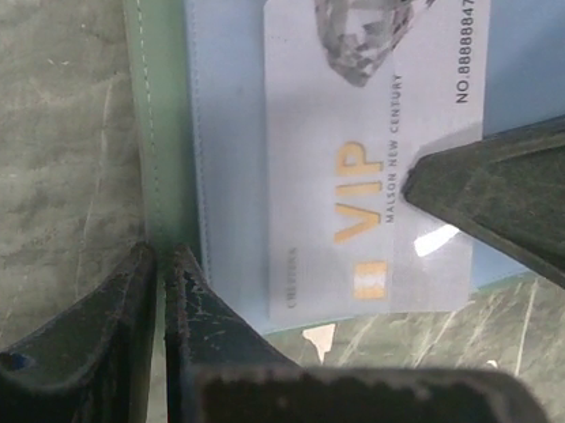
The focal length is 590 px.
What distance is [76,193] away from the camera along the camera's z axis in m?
0.14

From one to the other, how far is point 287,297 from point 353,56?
0.07m

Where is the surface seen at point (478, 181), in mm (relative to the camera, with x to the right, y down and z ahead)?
(46, -8, 151)

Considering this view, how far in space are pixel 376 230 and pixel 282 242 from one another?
0.03 m

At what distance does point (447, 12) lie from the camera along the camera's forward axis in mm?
149

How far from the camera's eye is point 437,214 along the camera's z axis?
15.6cm

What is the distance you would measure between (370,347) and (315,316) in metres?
0.03

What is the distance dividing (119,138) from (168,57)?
0.02 meters

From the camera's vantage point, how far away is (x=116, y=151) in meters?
0.14

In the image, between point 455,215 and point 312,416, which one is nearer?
point 312,416

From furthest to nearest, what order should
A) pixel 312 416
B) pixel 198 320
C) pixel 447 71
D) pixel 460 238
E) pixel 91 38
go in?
pixel 460 238 → pixel 447 71 → pixel 91 38 → pixel 198 320 → pixel 312 416

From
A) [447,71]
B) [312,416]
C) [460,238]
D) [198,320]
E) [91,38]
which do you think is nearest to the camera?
[312,416]

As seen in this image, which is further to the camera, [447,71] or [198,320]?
[447,71]

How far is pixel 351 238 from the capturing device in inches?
6.44

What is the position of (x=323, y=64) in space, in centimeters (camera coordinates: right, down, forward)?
(0.9, -3.5, 14.3)

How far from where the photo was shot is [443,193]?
154 mm

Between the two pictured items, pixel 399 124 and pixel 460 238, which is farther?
pixel 460 238

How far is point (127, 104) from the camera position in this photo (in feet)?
0.44

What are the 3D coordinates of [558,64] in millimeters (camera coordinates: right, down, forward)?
(78, -43, 181)

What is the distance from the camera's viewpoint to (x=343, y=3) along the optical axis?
141 millimetres

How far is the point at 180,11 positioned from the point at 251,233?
0.192 ft

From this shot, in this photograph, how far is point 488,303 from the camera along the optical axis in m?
0.21
